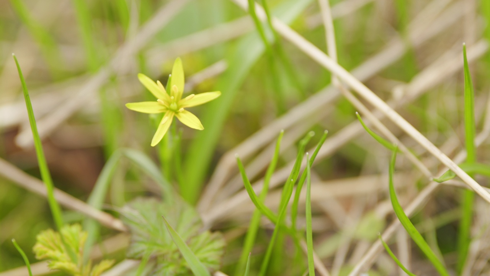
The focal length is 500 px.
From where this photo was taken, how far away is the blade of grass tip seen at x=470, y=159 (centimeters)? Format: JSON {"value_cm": 11.8}
